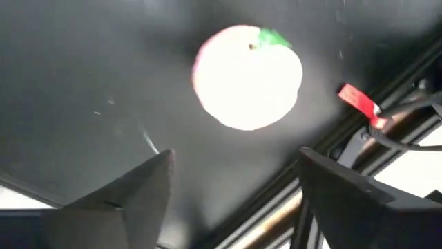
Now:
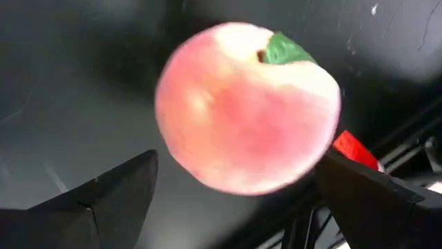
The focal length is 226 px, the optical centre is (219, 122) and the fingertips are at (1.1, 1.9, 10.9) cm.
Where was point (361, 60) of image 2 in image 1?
[351, 27]
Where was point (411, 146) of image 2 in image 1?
[408, 90]
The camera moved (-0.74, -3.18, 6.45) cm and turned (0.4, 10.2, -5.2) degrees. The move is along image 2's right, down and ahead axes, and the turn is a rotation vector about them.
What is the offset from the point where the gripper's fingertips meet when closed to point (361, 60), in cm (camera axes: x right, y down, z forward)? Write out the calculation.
Same point in image 1: (351, 27)
Lens distortion: small
With the camera's turn undone = (351, 27) rotated by (-0.4, -10.2, 5.2) degrees = (308, 46)
Disparity in x = 308 - 361 = -53 px
Pixels from centre = 308 - 219 = 89 px
Depth = (focal length × move right - pixels from centre × move ahead) / disparity = (226 × (-0.74) - 89 × 6.45) / (-53) = (-167.24 - 574.05) / (-53) = -741.29 / (-53) = 14.0 cm
Right of the camera = (x - centre x) × depth / focal length = (361 - 219) × 14.0 / 226 = 8.8 cm
Down from the camera = (y - centre y) × depth / focal length = (60 - 122) × 14.0 / 226 = -3.8 cm
From the fingertips = (right, down, depth) - fingertips = (8.8, -3.8, 14.0) - (1.1, 1.9, 10.9) = (7.7, -5.7, 3.1) cm
Is that point where the fingertips would close? no
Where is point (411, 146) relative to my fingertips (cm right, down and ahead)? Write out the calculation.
Same point in image 1: (408, 90)
Lens distortion: small
With the camera's turn undone = (408, 90) rotated by (-0.4, -10.2, 5.2) degrees = (350, 109)
Disparity in x = 350 - 411 = -61 px
Pixels from centre = 350 - 219 = 131 px
Depth = (focal length × move right - pixels from centre × move ahead) / disparity = (226 × (-0.74) - 131 × 6.45) / (-61) = (-167.24 - 844.95) / (-61) = -1012.19 / (-61) = 16.6 cm
Right of the camera ≈ 14.3 cm
Down from the camera ≈ 1.8 cm
From the fingertips = (right, down, depth) - fingertips = (14.3, 1.8, 16.6) - (1.1, 1.9, 10.9) = (13.2, -0.1, 5.7) cm
Is that point where the fingertips would close? no
